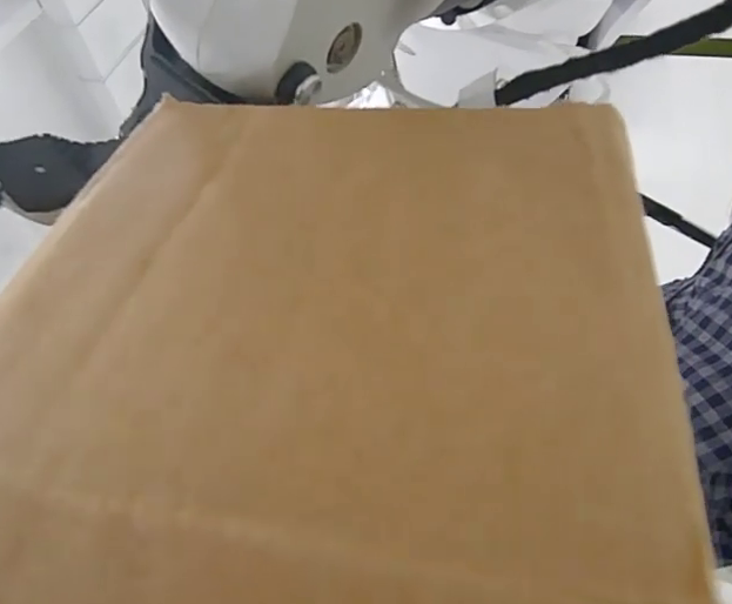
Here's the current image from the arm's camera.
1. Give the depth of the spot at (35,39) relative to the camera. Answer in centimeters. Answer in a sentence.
Along the camera's viewing axis, the spot at (35,39) is 386.7 centimeters out.
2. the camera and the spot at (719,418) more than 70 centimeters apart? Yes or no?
No
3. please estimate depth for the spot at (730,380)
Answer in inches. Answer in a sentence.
Relative to the camera, the spot at (730,380) sits at a depth of 21.4 inches.
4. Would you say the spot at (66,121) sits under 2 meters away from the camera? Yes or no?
No
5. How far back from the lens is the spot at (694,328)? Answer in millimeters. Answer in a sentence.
Looking through the camera, the spot at (694,328) is about 603 millimeters away.
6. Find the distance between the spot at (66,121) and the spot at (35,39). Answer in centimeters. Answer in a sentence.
The spot at (66,121) and the spot at (35,39) are 63.4 centimeters apart.
